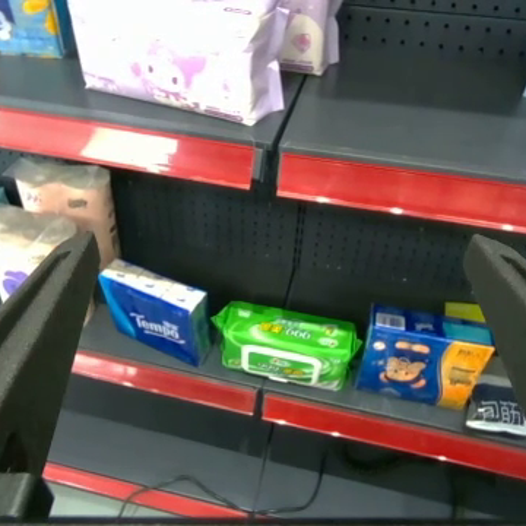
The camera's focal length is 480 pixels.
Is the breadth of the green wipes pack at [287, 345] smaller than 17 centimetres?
yes

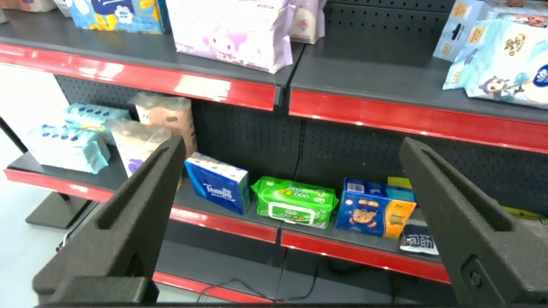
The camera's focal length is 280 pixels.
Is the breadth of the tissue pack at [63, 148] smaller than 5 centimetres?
no

